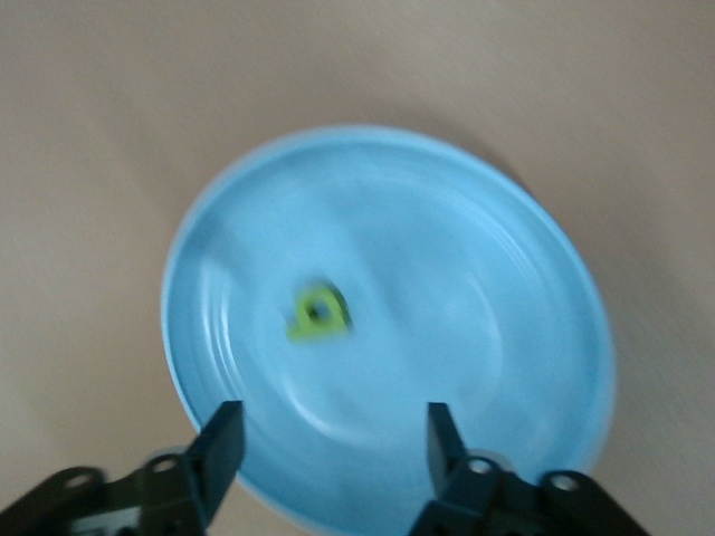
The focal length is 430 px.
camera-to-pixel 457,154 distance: 15.5 cm
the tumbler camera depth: not in the image
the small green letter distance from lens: 20.6 cm
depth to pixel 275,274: 20.9 cm
